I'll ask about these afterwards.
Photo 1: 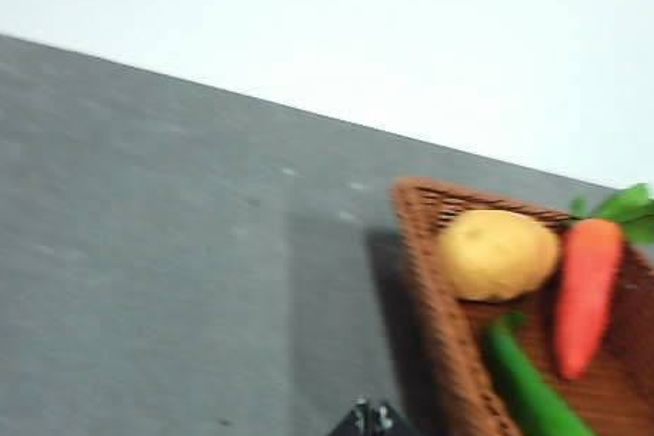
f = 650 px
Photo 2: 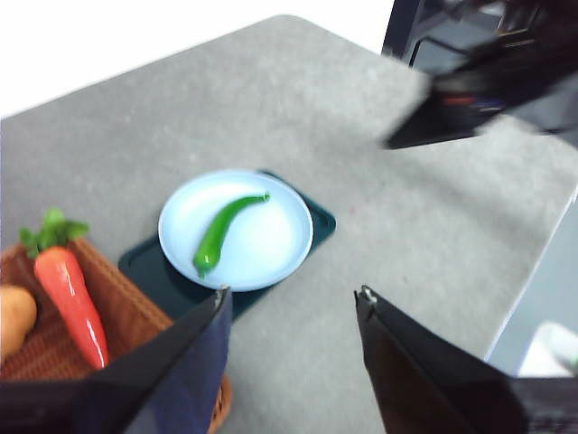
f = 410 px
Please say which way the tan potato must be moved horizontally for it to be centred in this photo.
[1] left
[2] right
2
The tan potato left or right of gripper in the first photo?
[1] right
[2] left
1
